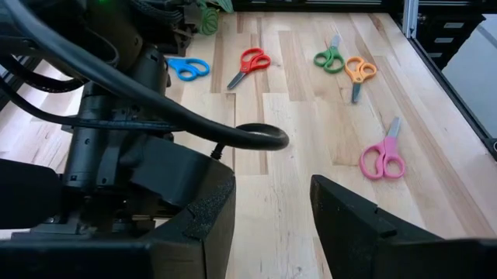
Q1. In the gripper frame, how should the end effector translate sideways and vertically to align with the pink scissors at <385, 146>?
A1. 17.7 cm right, 7.1 cm down

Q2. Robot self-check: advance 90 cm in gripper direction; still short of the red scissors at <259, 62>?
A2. No

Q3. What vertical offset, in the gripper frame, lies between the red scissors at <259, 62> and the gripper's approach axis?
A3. 3.5 cm up

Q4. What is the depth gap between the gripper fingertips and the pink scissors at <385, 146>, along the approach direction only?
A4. 23.0 cm

